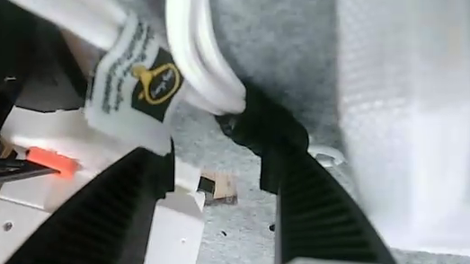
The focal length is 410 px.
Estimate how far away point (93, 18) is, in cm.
8.5
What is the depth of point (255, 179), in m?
0.176
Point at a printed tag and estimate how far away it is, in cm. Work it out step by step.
Pixel: (136, 92)
Edge pixels: (121, 138), (160, 38)
Size in the image = sqrt((160 - 121)^2 + (138 - 38)^2) = 107 px
Real size: about 2.5 cm
Depth = focal length * real size / size in the image = 410 * 2.5 / 107 = 9.6 cm
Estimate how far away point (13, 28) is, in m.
0.113
